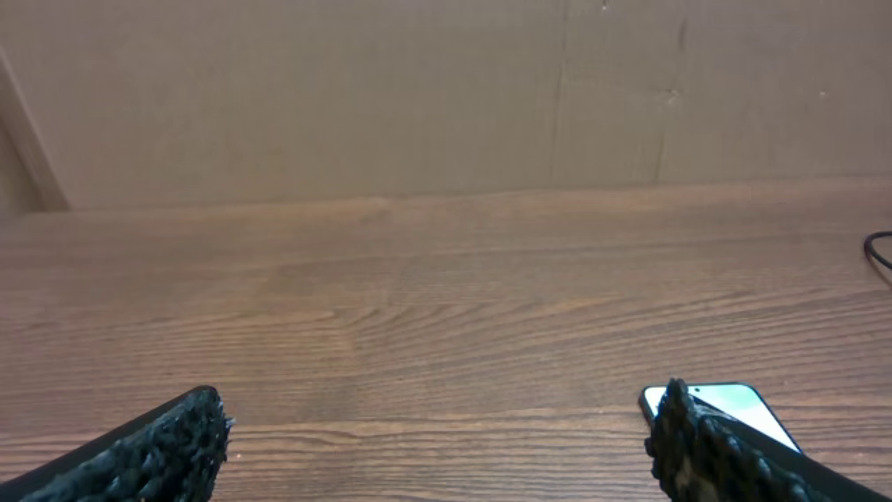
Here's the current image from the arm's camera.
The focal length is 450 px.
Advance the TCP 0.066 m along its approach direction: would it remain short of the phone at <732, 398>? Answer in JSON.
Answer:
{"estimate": true}
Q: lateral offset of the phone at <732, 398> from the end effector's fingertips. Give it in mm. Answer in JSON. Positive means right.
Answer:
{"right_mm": 186}
